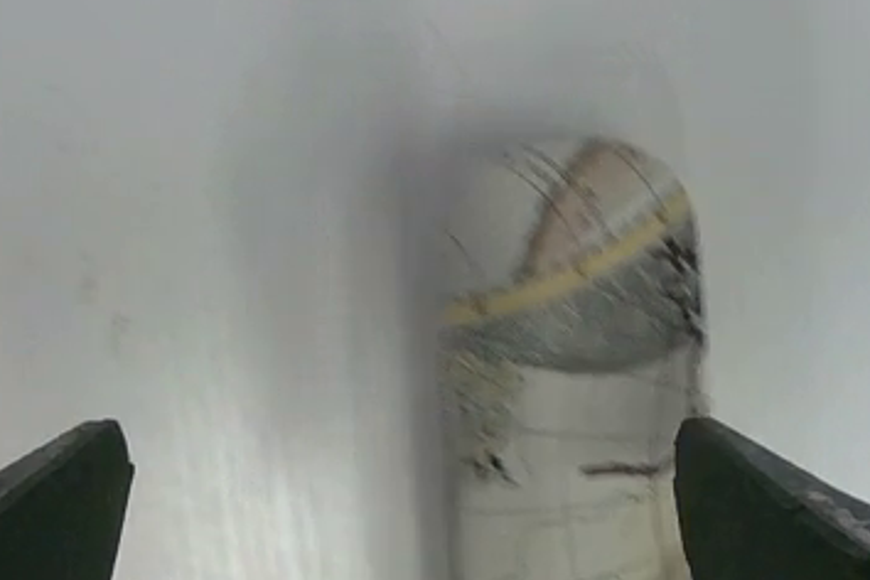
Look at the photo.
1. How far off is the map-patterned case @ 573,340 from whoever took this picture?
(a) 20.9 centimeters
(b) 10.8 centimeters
a
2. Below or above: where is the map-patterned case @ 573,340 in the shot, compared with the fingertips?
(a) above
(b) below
a
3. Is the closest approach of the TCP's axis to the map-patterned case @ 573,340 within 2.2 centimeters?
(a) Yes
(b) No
b
